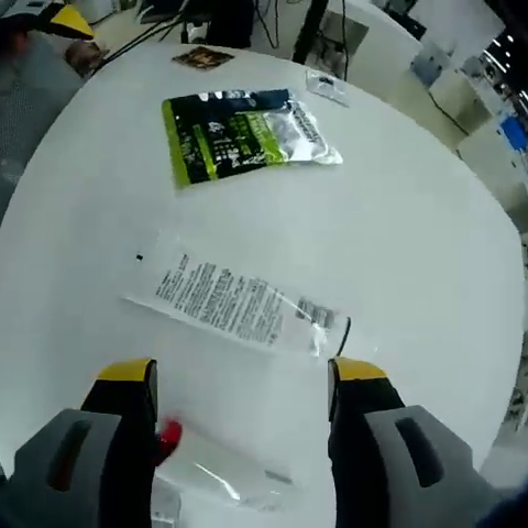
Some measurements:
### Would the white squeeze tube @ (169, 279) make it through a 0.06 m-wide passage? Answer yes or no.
Yes.

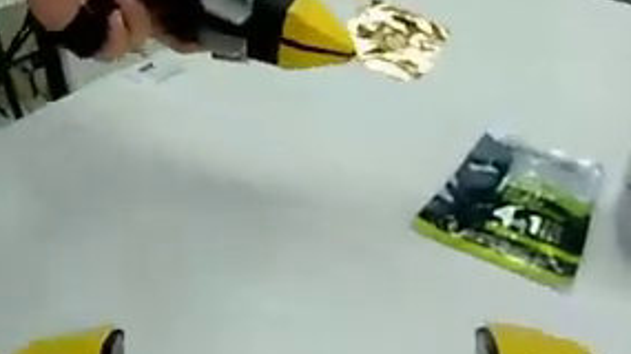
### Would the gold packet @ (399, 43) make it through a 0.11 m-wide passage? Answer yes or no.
Yes.

